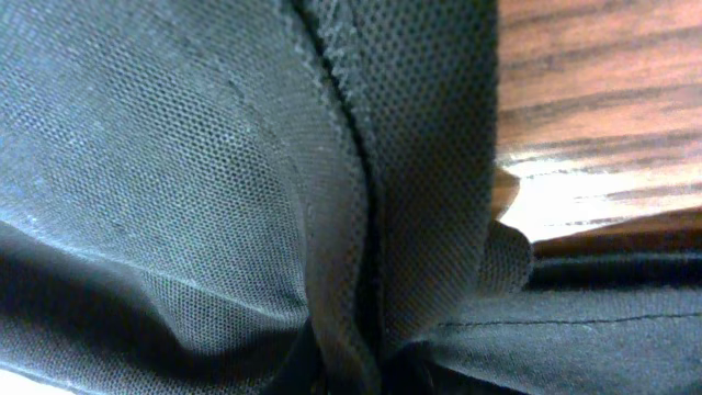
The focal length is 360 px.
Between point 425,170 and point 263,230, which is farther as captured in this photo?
point 263,230

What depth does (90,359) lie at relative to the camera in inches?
4.40

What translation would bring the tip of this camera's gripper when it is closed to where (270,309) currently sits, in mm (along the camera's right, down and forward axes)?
(-23, -1, 10)

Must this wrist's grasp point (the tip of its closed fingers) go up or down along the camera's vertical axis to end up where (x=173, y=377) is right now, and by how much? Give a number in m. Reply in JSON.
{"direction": "down", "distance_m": 0.025}

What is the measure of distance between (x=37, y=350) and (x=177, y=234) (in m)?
0.07

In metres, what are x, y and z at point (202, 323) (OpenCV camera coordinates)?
(-0.045, 0.040, 0.110)

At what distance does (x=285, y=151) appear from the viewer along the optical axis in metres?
0.08

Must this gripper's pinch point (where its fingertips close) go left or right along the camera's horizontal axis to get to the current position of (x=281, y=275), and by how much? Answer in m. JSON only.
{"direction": "left", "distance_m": 0.018}

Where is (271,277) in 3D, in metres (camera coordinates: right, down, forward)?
(-0.021, 0.022, 0.098)

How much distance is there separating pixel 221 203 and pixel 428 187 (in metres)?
0.05

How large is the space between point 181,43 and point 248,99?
0.01 m

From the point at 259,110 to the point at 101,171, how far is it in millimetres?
47

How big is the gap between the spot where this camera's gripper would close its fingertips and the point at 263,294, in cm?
2.5

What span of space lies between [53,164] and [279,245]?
0.06 metres

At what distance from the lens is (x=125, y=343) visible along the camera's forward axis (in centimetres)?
11.5

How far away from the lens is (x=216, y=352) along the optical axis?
0.12 meters

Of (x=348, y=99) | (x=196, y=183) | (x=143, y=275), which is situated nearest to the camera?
(x=348, y=99)

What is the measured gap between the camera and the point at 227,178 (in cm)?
8.3

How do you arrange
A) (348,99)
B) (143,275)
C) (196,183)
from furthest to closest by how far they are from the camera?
(143,275) > (196,183) > (348,99)

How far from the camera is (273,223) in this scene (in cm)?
8.9

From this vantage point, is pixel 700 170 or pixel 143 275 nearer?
pixel 700 170

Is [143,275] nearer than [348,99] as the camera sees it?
No

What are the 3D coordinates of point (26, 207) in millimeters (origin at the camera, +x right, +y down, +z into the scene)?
(-88, 3, 96)

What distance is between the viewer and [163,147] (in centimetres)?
8.1

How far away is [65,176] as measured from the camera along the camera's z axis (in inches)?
3.52

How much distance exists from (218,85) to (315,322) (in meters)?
0.05

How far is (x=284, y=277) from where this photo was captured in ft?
0.32
